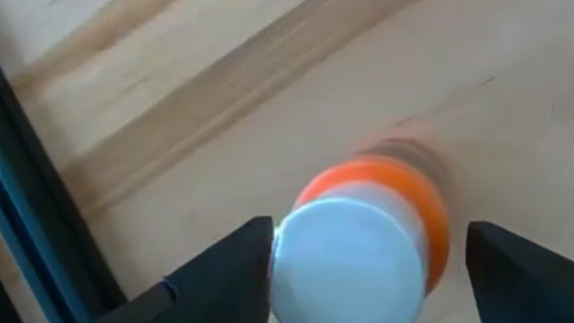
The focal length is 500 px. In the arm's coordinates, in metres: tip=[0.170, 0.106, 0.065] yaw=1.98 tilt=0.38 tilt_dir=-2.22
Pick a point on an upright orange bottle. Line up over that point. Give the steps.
Upright orange bottle: at (365, 260)
Going straight down, the gripper lands at: (372, 240)
Gap right in the picture ~ 0.001 m
Gap up in the picture ~ 0.003 m
Picture right, in the arm's axes = (cos(yaw), sin(yaw)) = (cos(1.98), sin(1.98)) = (-0.398, 0.917)
Picture up, in the arm's axes = (-sin(yaw), cos(yaw)) = (-0.917, -0.398)
Move = gap right * picture right + gap up * picture up = 0.001 * (-0.398, 0.917) + 0.003 * (-0.917, -0.398) = (-0.003, 0.000) m
Goal = tip + move = (0.170, 0.106) + (-0.003, 0.000) = (0.167, 0.106) m
Distance to move = sqrt((-0.003)**2 + 0.000**2) = 0.003 m
Lined up before moving (within 0.02 m)? 0.003 < 0.02, so yes
